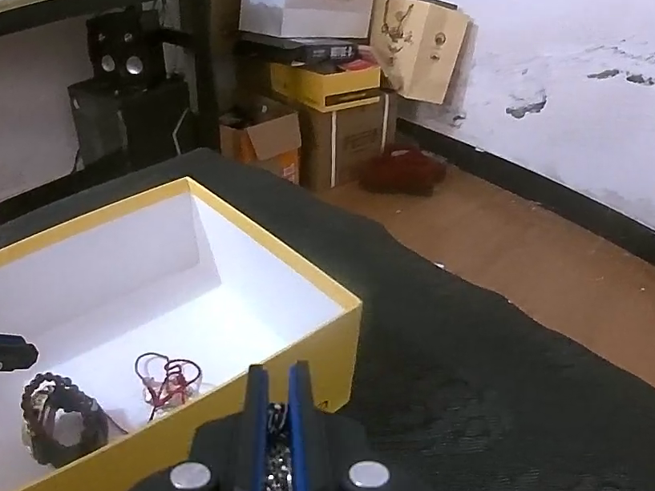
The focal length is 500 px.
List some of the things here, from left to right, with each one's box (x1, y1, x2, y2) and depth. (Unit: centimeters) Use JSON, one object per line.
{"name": "dark brown bracelet", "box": [22, 373, 111, 469], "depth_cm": 33.5}
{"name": "black speaker", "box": [69, 74, 199, 169], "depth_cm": 119.6}
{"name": "black speaker", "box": [87, 7, 167, 86], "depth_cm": 111.8}
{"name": "red string", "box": [135, 352, 202, 421], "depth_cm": 39.8}

